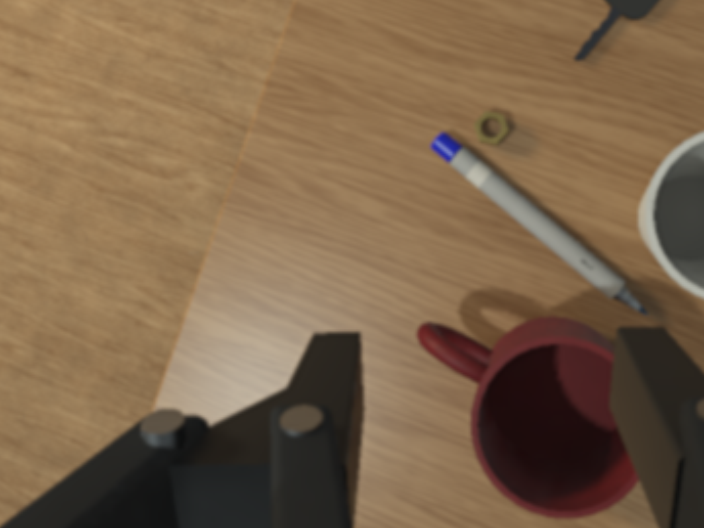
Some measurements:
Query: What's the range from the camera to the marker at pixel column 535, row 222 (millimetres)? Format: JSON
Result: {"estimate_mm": 389}
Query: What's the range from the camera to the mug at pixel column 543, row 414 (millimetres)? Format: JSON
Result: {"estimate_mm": 400}
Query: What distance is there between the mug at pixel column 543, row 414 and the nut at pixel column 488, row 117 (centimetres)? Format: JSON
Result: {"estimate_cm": 15.6}
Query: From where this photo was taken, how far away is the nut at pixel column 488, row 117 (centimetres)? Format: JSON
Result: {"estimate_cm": 39.5}
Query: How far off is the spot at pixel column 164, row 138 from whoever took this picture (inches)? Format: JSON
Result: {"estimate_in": 47.4}
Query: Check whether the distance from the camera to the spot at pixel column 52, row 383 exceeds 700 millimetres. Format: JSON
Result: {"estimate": true}
